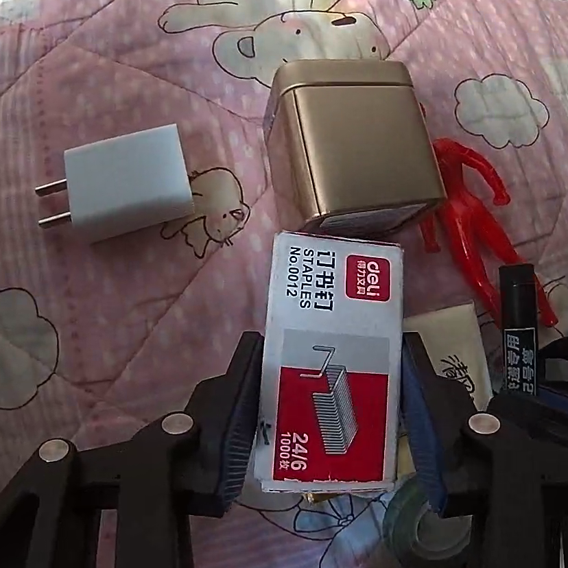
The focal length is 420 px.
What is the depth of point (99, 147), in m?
0.124
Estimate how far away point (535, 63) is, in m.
0.224
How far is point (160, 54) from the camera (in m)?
0.157
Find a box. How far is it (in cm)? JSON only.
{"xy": [331, 359], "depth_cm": 10.5}
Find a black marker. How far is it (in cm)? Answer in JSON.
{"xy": [518, 278], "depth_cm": 13.9}
